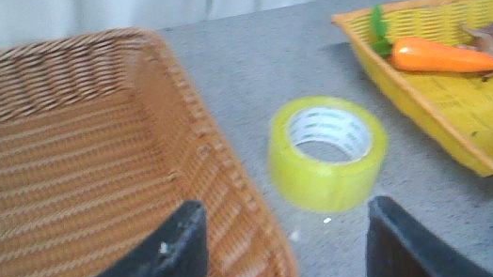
**Which direction, left or right, should a viewer glance to move from the tape over to the orange carrot in this picture?**
right

**After rotating the frame by 180°, which direction from the tape, left or right, would you look to find the orange carrot?**
left

**Using the usual image convention with the origin at the top-left corner, which has a greater row index: the tape or the orange carrot?**
the tape

